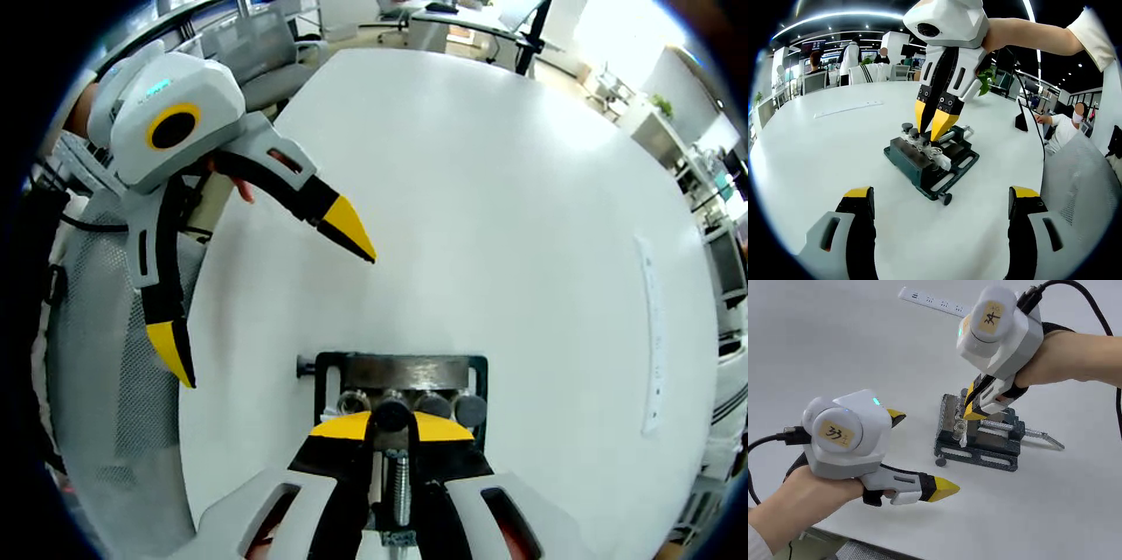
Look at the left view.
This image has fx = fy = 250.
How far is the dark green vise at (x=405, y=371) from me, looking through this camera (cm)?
It's 14.9 cm away.
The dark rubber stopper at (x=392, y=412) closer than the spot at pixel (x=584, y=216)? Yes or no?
yes
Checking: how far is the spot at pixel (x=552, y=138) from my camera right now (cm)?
The camera is 27.4 cm from the spot at pixel (x=552, y=138).
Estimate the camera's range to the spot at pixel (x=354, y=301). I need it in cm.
20.4 cm, roughly.
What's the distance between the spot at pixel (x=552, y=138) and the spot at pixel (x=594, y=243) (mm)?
Approximately 198 mm.
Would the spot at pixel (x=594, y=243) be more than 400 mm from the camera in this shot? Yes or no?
no
